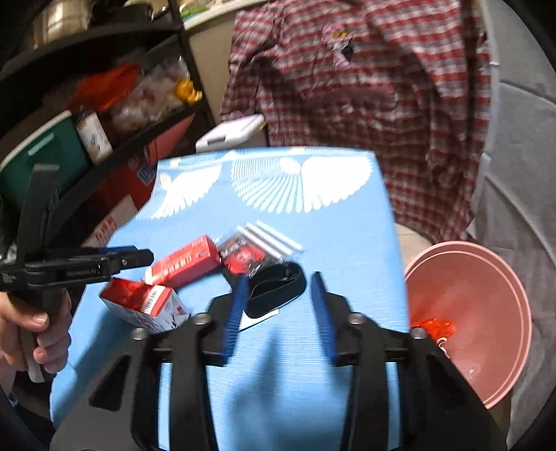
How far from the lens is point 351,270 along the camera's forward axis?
0.205 meters

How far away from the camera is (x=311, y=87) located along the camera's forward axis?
0.563 metres

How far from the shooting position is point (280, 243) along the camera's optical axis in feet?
0.835

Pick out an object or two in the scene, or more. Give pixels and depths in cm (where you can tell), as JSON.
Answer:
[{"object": "black strap", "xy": [276, 290], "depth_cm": 18.3}, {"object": "grey cover", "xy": [521, 173]}, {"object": "pink bin", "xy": [476, 312]}, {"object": "boxes", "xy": [184, 265], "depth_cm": 22.7}]

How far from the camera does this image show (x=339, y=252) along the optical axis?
0.746 ft

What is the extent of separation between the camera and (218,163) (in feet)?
1.436

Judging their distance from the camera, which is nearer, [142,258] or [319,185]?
[142,258]

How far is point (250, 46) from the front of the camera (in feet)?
1.631

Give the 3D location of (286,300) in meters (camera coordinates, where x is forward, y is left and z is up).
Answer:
(0.193, -0.008, -0.068)

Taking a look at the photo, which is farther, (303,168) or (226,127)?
(226,127)

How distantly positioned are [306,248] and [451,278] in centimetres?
27.0

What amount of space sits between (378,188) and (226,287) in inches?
10.03

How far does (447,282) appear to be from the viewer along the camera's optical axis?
272 mm

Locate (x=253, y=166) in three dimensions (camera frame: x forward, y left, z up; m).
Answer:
(0.408, 0.049, 0.121)

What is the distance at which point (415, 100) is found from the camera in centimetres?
35.8

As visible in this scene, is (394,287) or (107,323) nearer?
(394,287)

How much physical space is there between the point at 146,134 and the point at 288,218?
18.78 inches

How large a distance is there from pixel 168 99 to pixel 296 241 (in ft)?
2.499
